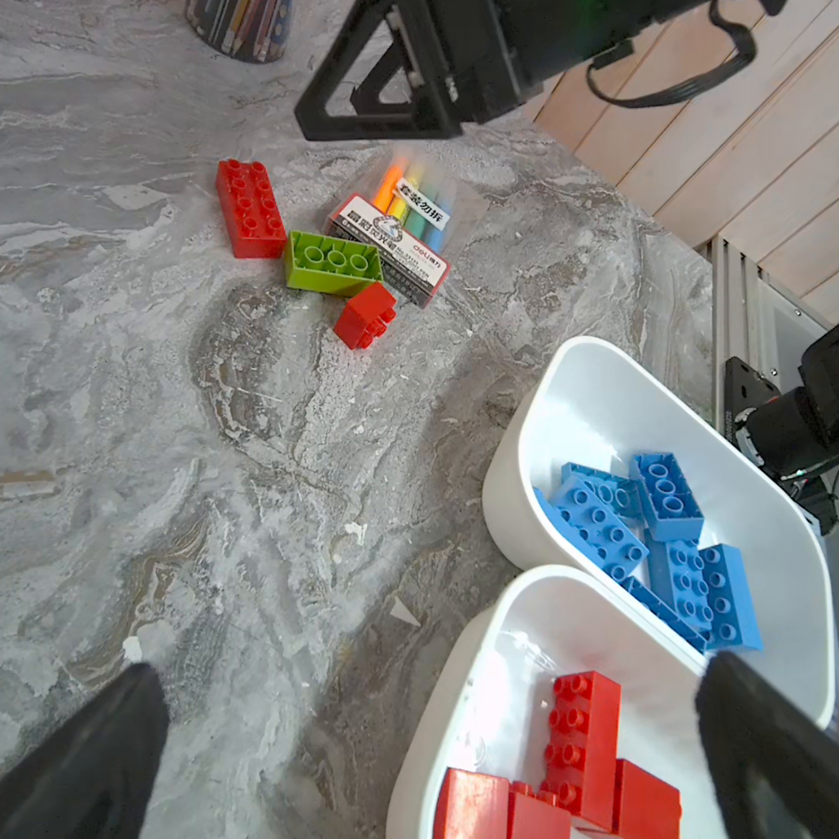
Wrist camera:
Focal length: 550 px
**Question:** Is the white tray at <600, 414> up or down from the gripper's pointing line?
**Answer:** Down

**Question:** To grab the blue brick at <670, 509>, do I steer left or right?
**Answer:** Right

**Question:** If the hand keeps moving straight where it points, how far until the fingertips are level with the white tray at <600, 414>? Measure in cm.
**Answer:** 30.6 centimetres

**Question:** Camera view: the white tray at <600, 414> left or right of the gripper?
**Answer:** Right

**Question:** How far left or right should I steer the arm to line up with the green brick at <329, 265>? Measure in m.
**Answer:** Left by 0.064 metres

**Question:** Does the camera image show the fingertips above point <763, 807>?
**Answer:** Yes

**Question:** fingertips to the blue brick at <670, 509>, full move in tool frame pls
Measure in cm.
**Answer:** Right by 17.1 centimetres, down by 16.0 centimetres and forward by 23.6 centimetres

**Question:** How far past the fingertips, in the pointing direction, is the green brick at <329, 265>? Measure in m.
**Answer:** 0.305 metres

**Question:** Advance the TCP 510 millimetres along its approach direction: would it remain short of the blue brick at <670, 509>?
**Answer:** No

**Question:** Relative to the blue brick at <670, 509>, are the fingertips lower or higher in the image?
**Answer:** Lower

